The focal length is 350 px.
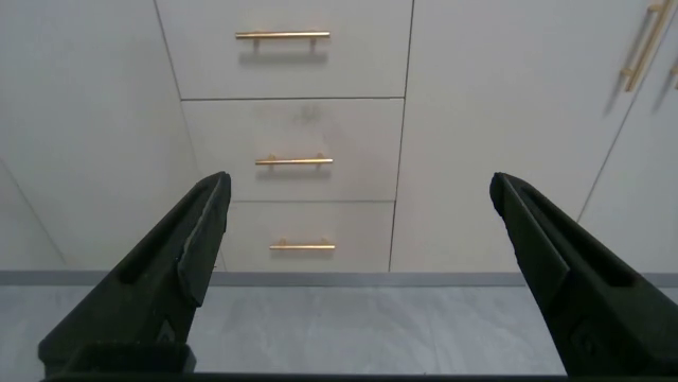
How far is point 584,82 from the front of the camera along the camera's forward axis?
2.035 ft

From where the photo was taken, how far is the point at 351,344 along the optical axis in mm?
828

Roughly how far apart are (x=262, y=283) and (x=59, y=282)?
0.597 meters

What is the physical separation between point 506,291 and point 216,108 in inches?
33.45

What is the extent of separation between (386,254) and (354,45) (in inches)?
19.93

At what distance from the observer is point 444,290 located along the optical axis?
93.6 centimetres

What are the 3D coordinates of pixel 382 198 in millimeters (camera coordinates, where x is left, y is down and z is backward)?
(-99, 15, -764)

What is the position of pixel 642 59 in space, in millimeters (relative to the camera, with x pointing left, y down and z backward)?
(-522, -227, -588)

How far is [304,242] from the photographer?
850mm

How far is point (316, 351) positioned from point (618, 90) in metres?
0.821

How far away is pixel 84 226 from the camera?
84.7cm

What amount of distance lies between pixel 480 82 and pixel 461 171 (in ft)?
0.614

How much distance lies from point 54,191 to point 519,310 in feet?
3.798

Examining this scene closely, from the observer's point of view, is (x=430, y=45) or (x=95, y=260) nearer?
(x=430, y=45)

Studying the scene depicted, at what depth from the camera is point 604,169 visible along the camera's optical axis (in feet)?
2.403

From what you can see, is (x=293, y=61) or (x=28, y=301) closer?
(x=293, y=61)

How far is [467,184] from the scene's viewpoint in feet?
2.441

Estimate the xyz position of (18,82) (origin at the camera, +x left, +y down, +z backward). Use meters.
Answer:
(0.583, -0.201, -0.626)

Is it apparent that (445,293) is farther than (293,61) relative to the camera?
Yes

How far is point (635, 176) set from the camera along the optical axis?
0.744 meters

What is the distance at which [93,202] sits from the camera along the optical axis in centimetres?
79.4
